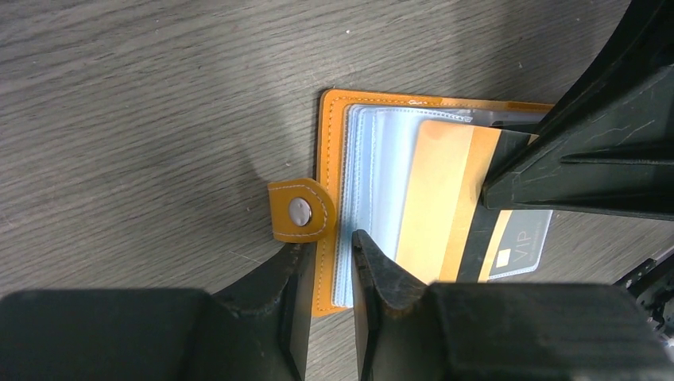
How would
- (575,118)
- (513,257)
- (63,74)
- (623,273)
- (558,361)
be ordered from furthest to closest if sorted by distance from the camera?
(623,273), (513,257), (575,118), (63,74), (558,361)

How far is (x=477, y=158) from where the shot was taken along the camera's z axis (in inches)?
6.06

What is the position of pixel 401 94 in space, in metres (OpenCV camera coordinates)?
(0.028, -0.042, 0.146)

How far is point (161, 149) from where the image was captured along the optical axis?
116 mm

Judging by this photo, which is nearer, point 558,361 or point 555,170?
point 558,361

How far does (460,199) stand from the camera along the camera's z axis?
16.2cm

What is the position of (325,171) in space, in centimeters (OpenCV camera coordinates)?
(-0.5, -0.8, 13.9)

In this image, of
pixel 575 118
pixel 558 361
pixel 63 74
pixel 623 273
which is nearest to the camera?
pixel 558 361

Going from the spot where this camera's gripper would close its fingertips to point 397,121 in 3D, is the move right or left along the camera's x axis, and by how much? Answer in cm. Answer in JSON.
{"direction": "right", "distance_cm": 2.7}

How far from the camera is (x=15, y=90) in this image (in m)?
0.10

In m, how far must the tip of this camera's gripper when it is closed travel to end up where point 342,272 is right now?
0.02

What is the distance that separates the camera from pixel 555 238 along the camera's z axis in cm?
23.5

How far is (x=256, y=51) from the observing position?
11.9cm

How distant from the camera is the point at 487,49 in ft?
0.53

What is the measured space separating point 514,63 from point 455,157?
2.51 inches

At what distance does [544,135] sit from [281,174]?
0.11m

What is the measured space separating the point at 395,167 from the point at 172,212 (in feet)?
0.29

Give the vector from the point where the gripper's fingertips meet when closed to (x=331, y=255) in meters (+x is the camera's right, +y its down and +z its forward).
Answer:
(0.000, 0.010, 0.003)

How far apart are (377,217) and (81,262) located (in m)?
0.11

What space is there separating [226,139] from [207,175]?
0.59 inches

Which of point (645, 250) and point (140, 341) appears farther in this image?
point (645, 250)

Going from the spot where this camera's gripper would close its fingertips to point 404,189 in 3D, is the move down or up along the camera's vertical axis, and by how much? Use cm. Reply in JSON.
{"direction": "up", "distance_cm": 1.9}

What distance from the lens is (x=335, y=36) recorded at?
129 millimetres

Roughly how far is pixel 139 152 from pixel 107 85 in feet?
0.07

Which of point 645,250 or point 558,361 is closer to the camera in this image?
point 558,361

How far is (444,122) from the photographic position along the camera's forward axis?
0.15m

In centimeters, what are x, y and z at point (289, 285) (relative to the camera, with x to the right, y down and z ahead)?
(-1.1, 2.3, 8.4)
